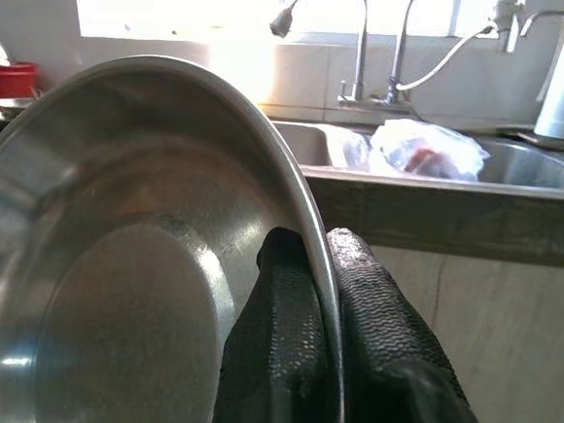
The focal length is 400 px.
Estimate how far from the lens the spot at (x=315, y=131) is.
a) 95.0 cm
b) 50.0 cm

a) 95.0 cm

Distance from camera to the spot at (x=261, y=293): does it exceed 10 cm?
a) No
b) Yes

a) No

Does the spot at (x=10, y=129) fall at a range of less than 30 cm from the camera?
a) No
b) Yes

b) Yes

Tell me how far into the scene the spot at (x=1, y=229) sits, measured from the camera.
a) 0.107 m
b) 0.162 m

b) 0.162 m

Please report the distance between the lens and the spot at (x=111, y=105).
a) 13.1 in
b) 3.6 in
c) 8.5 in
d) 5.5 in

d) 5.5 in

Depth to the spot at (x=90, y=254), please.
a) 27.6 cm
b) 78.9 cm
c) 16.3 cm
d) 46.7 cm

c) 16.3 cm

